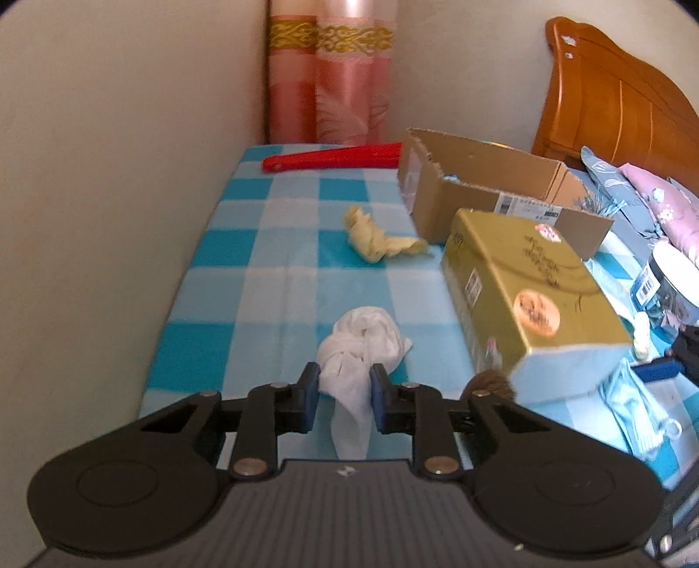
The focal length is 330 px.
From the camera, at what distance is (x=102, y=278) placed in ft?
0.431

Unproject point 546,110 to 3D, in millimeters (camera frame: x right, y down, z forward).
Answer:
(741, -676, 890)

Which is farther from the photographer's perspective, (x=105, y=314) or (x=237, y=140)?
(x=237, y=140)

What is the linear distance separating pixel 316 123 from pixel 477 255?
1.571 ft

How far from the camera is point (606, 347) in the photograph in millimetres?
141

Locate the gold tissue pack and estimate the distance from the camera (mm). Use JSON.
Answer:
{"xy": [524, 289], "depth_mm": 165}

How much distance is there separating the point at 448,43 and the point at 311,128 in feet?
2.446

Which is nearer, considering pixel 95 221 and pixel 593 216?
pixel 95 221

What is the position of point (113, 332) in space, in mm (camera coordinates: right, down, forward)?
(-124, 21, 141)

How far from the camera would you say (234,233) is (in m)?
0.287

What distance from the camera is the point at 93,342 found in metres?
0.123

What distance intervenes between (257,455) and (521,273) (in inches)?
6.87

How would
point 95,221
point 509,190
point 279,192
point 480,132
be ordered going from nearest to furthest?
point 95,221 → point 279,192 → point 509,190 → point 480,132

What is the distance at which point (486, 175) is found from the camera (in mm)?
371

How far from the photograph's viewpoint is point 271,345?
8.00 inches

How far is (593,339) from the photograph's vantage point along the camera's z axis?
0.142 metres

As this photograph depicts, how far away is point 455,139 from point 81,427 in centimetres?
42.6

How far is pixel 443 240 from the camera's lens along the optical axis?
0.289m
